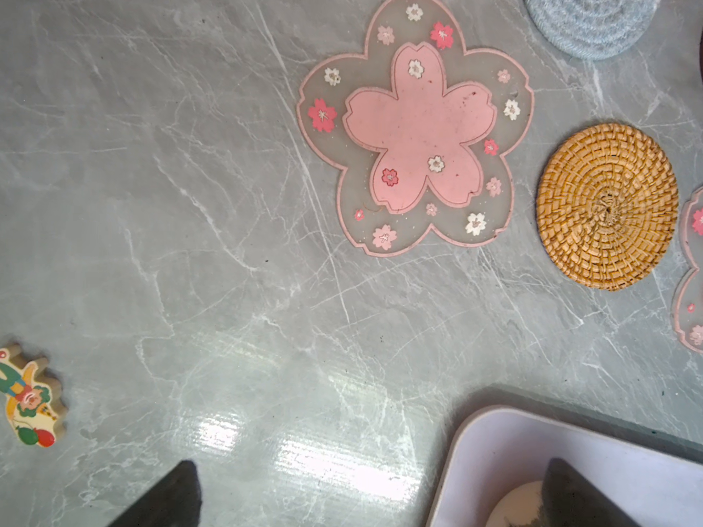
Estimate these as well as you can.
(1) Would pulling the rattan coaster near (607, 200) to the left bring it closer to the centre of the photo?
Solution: yes
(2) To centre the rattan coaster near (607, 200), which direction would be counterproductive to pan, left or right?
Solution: left
